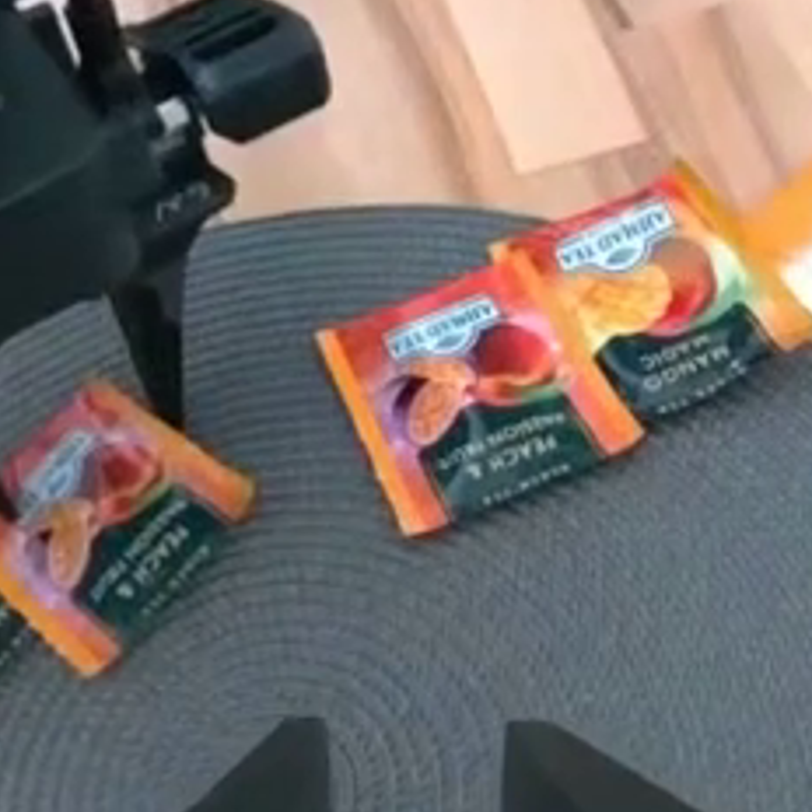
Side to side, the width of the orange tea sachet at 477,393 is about 6.4 centimetres.
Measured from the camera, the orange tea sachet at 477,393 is 30.5 centimetres away.
